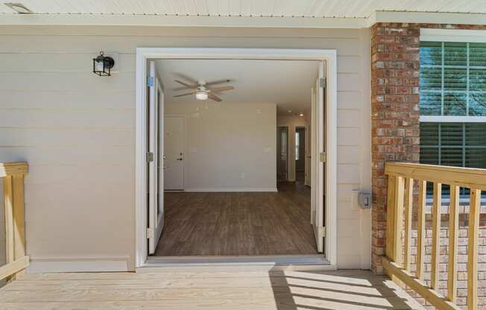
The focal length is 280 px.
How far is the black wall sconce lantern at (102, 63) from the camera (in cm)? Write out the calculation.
Opposite edges: (101, 51), (101, 76)
Actual size ~ 22.9 cm
Apparent size = 76 - 51 = 25 px
Distance from the camera = focal length * actual size / apparent size = 280 * 22.9 / 25 = 256.5 cm
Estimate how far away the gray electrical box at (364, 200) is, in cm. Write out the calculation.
Opposite edges: (363, 190), (363, 208)
Actual size ~ 17.0 cm
Apparent size = 208 - 190 = 18 px
Distance from the camera = focal length * actual size / apparent size = 280 * 17.0 / 18 = 264.4 cm
